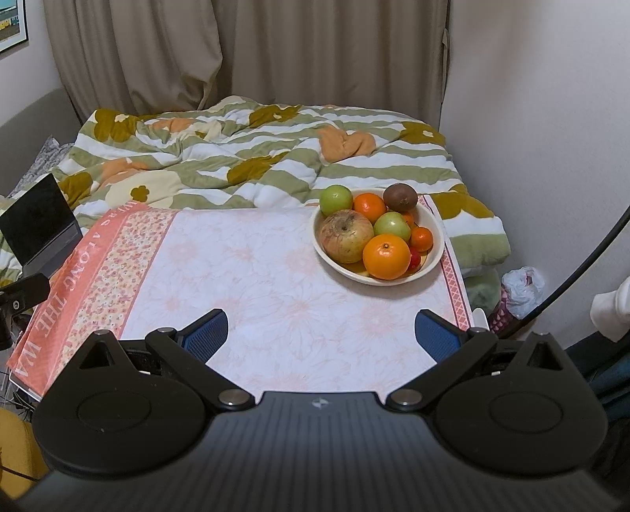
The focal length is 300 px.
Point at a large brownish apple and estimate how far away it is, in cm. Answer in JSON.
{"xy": [344, 233], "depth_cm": 37.8}
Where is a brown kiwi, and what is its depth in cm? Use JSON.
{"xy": [401, 198], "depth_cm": 42.7}
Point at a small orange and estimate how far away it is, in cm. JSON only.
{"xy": [386, 253], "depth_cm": 34.7}
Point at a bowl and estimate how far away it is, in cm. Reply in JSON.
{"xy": [423, 217], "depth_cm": 45.9}
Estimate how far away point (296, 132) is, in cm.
109.3
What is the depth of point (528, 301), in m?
0.67
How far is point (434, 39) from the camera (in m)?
1.07
